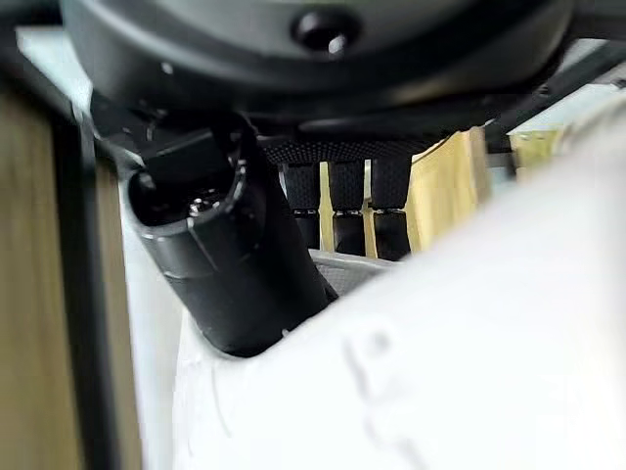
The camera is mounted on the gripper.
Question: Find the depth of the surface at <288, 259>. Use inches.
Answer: About 2.6 in.

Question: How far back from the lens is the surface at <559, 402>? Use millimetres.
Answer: About 39 mm.

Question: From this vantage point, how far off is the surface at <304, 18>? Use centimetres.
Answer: About 4.0 cm.

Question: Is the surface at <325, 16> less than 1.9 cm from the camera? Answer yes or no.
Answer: No.

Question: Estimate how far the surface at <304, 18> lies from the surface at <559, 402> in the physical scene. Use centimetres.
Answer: About 6.2 cm.

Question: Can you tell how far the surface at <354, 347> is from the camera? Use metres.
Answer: About 0.056 m.

